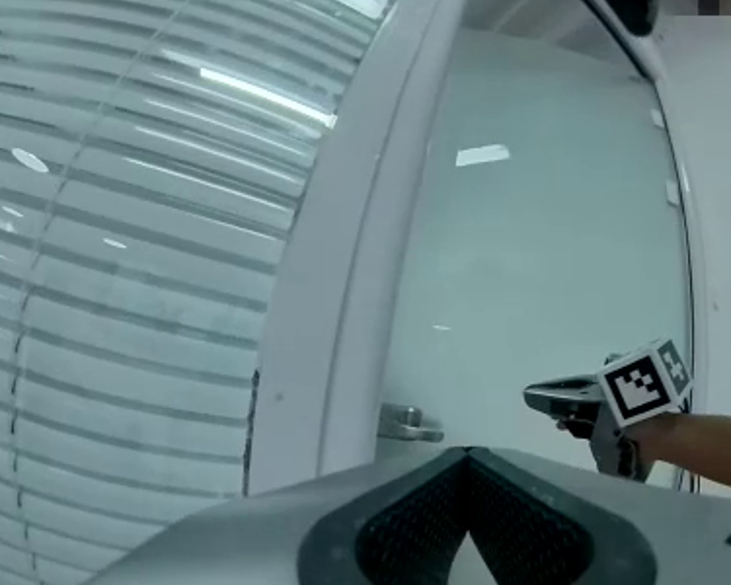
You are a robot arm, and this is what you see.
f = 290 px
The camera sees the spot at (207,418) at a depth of 15 cm.
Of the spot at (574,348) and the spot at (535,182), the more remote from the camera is the spot at (535,182).
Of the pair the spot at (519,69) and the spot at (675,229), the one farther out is the spot at (519,69).
